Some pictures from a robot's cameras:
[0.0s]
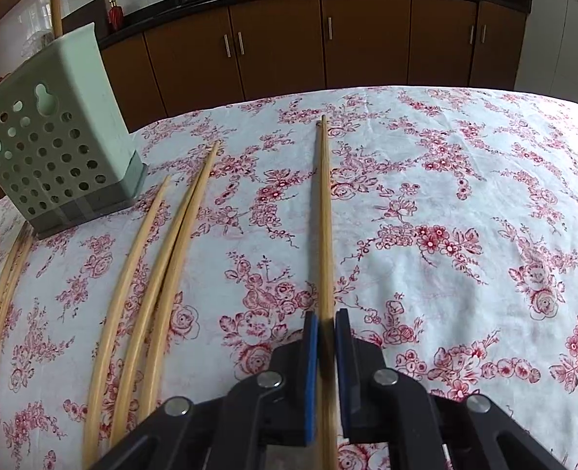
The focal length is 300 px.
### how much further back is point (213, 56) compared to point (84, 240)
87.8 cm.

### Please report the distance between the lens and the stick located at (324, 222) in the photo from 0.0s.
16.4 cm.

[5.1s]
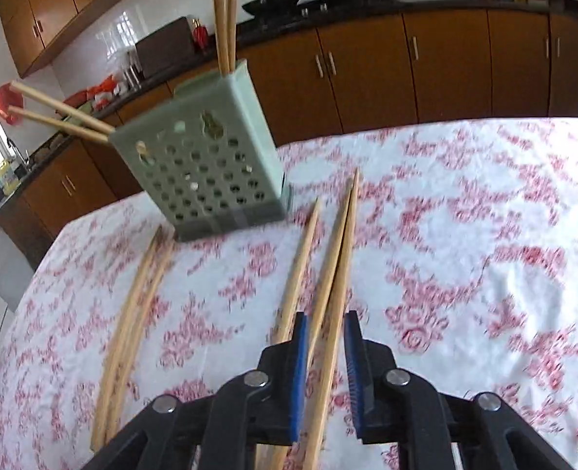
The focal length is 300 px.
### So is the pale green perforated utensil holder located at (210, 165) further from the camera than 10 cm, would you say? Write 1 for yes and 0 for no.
1

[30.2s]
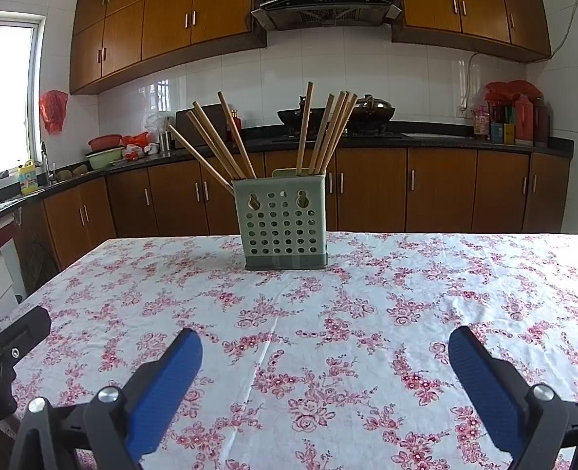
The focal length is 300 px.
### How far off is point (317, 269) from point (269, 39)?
196.5 cm.

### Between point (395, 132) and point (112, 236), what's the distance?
204.7 cm.

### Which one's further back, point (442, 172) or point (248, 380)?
Point (442, 172).

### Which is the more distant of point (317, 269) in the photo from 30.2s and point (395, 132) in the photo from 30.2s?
Point (395, 132) in the photo from 30.2s.

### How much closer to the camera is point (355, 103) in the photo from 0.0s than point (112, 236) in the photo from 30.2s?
151.4 cm.

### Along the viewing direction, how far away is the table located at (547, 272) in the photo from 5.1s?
14.6 cm.

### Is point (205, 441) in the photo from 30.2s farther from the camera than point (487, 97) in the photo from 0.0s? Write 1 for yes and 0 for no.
0

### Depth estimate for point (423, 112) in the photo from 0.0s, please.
25.4 cm.

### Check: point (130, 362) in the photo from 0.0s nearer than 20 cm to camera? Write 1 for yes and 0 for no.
1

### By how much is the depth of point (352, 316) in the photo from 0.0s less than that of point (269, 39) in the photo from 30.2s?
165.0 cm.

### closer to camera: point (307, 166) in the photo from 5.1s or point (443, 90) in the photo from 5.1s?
Point (307, 166) in the photo from 5.1s.

